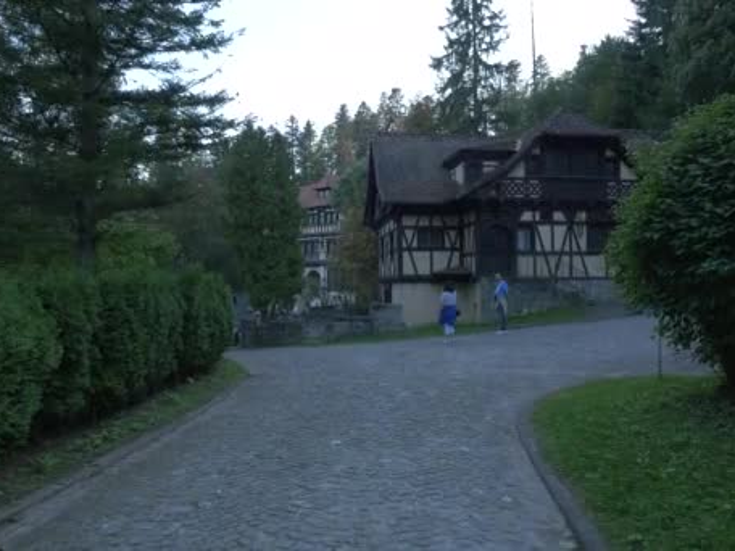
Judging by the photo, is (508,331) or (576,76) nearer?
(508,331)

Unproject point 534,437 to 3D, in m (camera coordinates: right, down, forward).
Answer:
(1.90, 1.85, 9.50)

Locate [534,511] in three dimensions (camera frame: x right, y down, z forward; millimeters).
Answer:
(1332, 1885, 6650)

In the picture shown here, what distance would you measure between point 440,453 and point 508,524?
97.6 inches

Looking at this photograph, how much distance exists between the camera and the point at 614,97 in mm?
50395

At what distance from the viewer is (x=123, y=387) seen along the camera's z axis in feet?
34.5

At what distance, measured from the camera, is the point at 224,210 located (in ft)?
158

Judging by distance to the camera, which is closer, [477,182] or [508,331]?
[508,331]

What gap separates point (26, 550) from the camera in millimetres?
5983

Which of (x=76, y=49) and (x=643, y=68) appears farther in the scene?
(x=643, y=68)

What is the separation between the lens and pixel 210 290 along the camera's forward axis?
1629 cm

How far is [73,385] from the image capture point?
8855mm

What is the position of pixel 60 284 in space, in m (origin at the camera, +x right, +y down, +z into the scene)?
(-3.27, 0.09, 8.94)

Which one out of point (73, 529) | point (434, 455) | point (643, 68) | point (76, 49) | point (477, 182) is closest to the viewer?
point (73, 529)

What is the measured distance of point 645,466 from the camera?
7.48m

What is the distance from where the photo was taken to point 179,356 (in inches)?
551

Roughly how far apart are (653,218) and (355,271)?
4085 centimetres

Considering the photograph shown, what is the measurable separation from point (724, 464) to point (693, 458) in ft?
1.09

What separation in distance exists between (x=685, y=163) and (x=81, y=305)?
7152 millimetres

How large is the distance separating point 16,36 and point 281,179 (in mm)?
25599

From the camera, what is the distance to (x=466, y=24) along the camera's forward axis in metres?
56.5

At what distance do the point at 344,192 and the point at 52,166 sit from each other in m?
42.0

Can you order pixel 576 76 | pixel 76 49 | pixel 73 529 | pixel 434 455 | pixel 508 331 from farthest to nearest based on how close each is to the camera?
1. pixel 576 76
2. pixel 508 331
3. pixel 76 49
4. pixel 434 455
5. pixel 73 529
